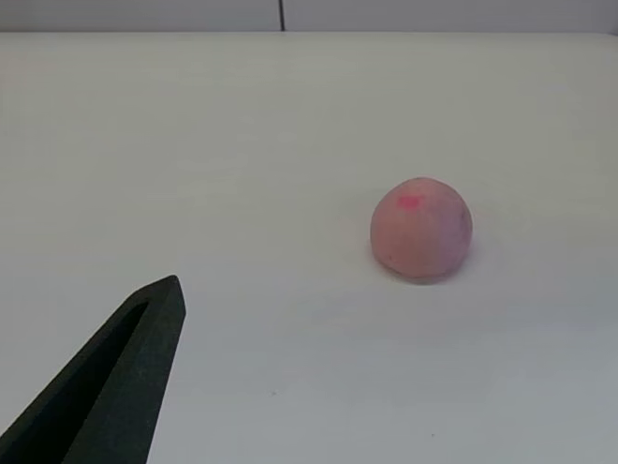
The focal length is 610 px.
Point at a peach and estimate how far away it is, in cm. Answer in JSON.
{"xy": [420, 227], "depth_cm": 35.7}
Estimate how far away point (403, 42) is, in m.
0.657
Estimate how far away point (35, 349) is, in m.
0.341
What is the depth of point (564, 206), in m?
0.439
